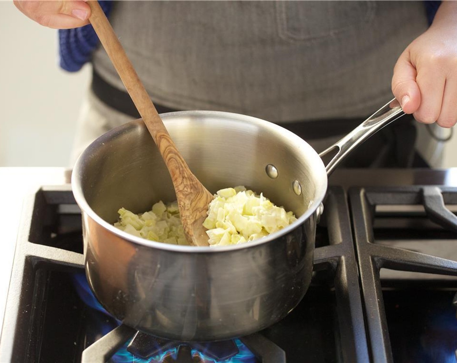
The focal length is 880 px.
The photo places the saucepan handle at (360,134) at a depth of 0.75 m.
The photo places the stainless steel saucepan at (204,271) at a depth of 0.63 m.
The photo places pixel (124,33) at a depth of 0.95 m.
